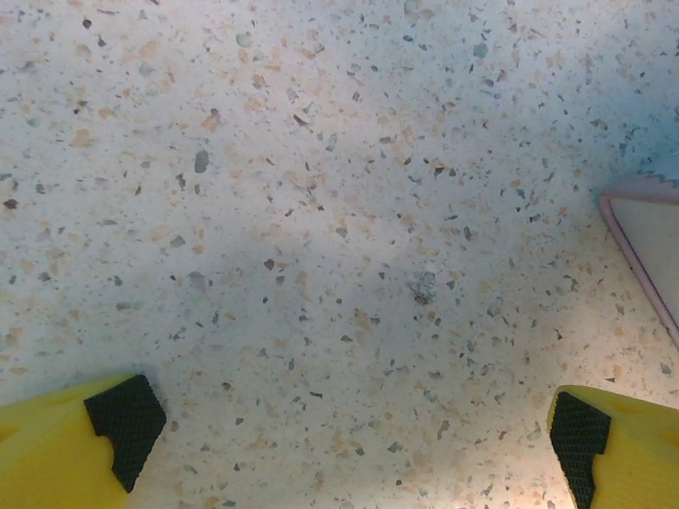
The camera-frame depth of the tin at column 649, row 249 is 110 mm.
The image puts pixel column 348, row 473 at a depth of 99 mm.
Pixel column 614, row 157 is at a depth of 126 mm.
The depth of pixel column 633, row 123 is 129 mm.
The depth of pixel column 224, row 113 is 101 mm.
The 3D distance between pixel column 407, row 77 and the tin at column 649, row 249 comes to 80 mm.
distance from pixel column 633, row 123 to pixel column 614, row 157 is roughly 14 mm
